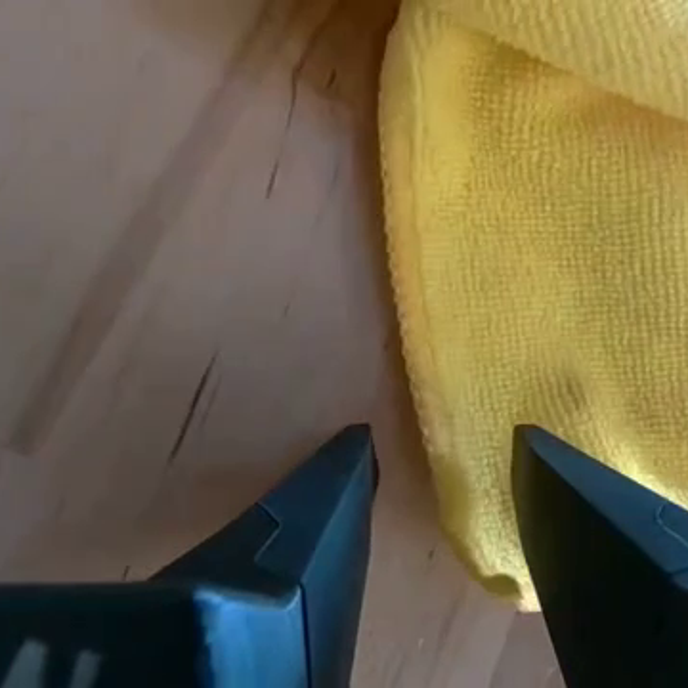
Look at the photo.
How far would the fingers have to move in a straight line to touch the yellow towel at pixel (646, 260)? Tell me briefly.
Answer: The yellow towel at pixel (646, 260) is located 58 mm from the end effector's fingertips.
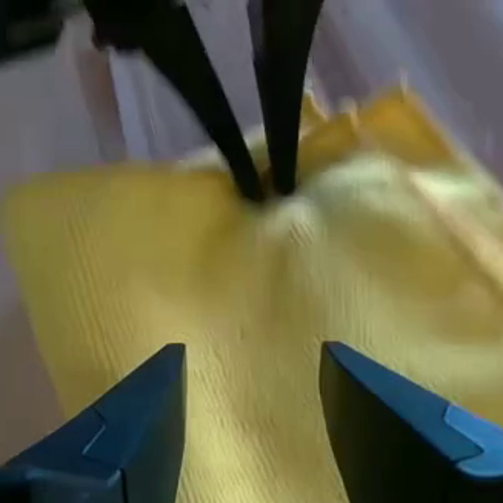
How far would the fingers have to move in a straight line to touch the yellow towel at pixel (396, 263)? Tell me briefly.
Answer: The yellow towel at pixel (396, 263) is located 85 mm from the end effector's fingertips.
